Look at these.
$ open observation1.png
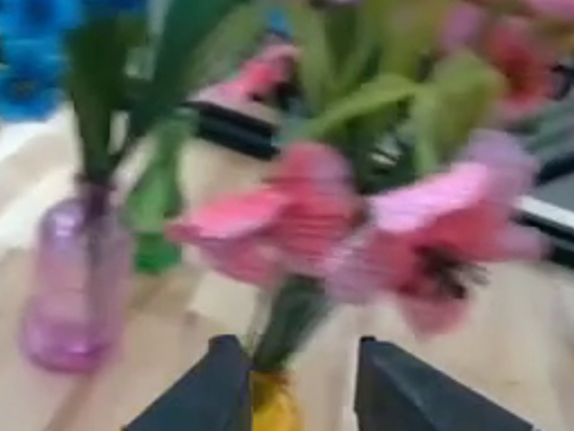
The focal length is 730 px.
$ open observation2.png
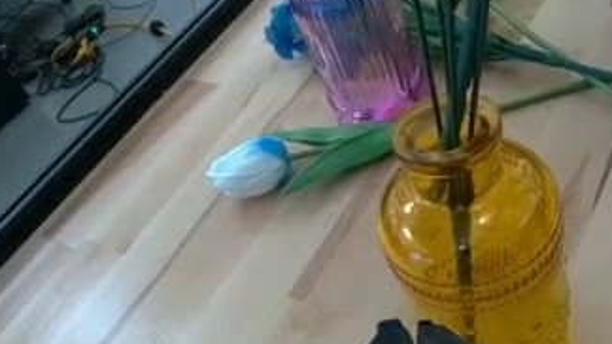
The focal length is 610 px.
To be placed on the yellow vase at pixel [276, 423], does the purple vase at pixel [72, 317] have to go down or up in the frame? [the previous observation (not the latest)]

down

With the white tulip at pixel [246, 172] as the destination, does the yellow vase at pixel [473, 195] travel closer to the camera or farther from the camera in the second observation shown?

farther

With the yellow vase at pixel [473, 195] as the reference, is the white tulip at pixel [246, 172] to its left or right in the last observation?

left

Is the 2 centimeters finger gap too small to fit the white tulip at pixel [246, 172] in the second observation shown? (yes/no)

yes

